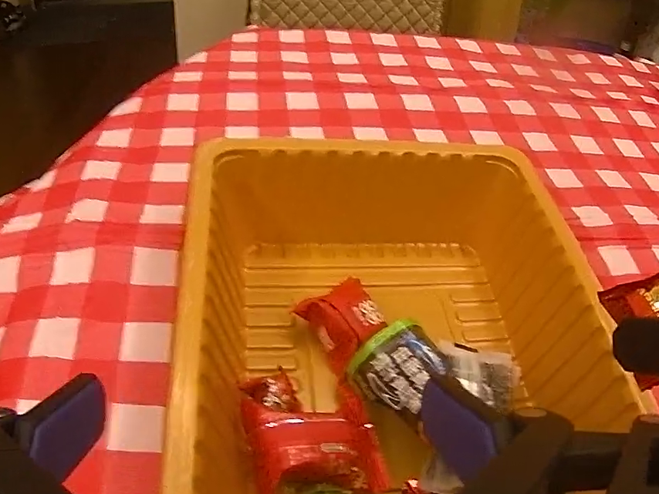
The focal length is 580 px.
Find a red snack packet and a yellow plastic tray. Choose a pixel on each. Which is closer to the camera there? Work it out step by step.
Red snack packet: pixel (346, 316), depth: about 29.7 cm
Yellow plastic tray: pixel (457, 240), depth: about 37.4 cm
Comparison: 29.7 < 37.4
Answer: red snack packet
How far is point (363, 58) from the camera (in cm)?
60.1
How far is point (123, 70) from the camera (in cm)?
227.5
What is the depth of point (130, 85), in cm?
216.7
